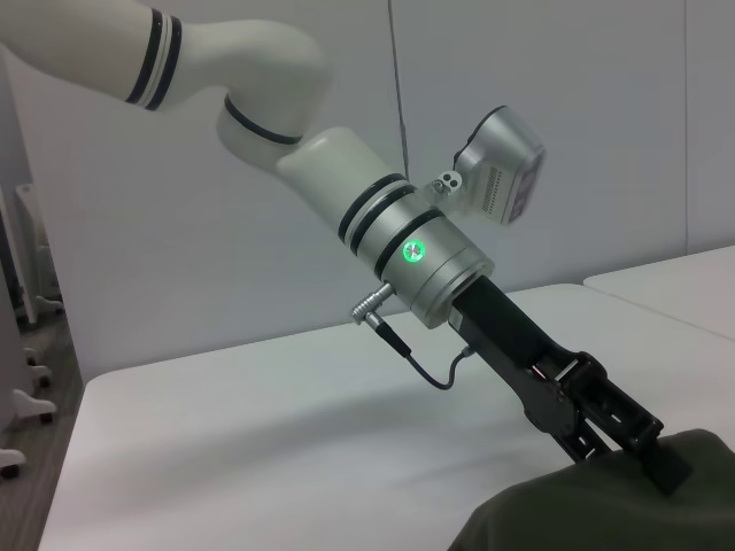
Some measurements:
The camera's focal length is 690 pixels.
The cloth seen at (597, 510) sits 33 cm from the camera.
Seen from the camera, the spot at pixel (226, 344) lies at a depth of 81 cm.
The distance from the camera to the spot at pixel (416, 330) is 78 cm.
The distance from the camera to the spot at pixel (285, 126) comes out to 47 cm.
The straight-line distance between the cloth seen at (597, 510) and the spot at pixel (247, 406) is 37 cm.
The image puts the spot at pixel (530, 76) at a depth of 84 cm.
